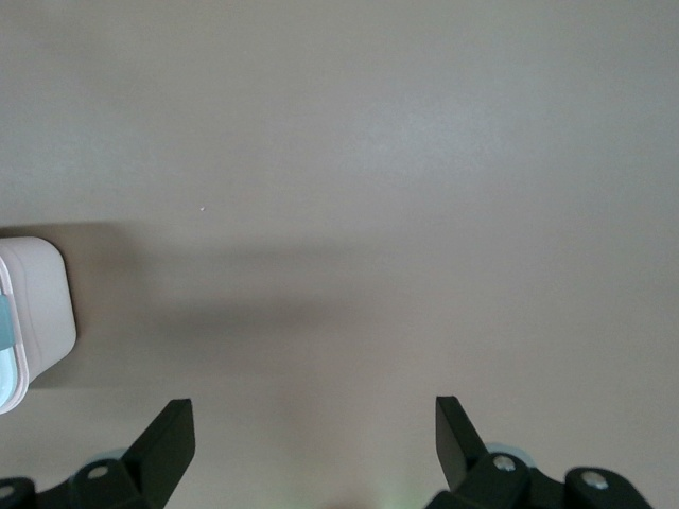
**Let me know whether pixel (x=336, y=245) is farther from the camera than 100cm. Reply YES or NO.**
NO.

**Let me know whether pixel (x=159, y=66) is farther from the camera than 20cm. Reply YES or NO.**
YES.

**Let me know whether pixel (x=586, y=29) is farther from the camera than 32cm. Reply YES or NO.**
YES.

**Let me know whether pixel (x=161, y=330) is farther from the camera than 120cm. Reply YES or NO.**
NO.

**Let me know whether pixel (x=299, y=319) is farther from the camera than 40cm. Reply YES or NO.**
YES.

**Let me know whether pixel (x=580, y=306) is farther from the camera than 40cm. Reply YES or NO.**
YES.

